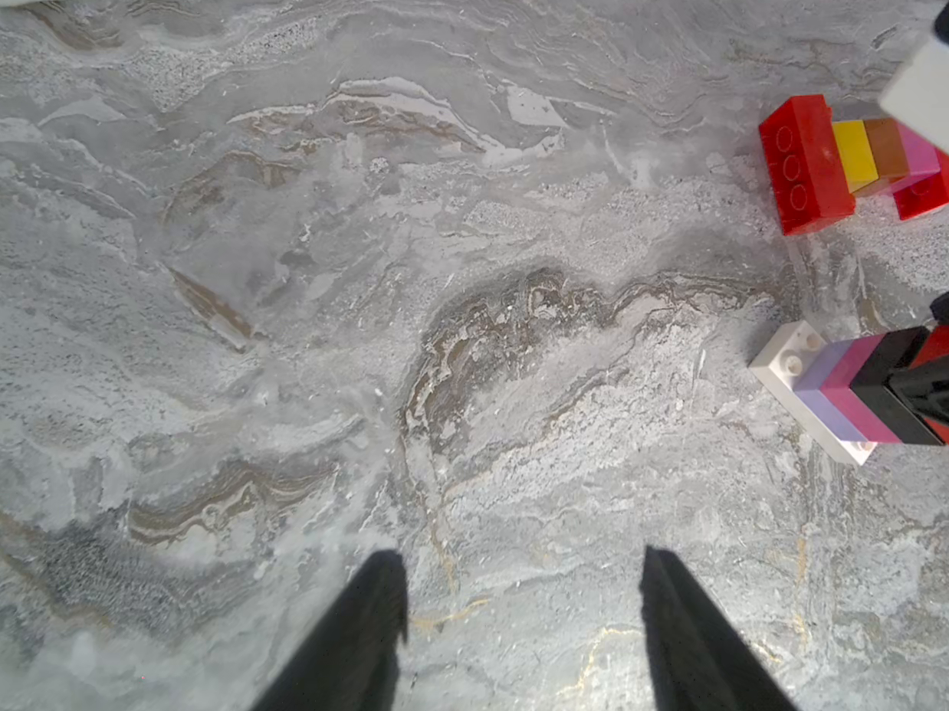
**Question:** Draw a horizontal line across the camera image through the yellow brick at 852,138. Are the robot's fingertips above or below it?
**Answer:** The robot's fingertips appear below the yellow brick at 852,138 in the camera image.

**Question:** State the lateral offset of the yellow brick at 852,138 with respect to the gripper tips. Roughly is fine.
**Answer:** Something like 7 in to the right.

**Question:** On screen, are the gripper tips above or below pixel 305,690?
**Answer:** The gripper tips appear above pixel 305,690 in the picture.

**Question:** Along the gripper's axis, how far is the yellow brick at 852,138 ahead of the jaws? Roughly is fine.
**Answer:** Something like 8 in.

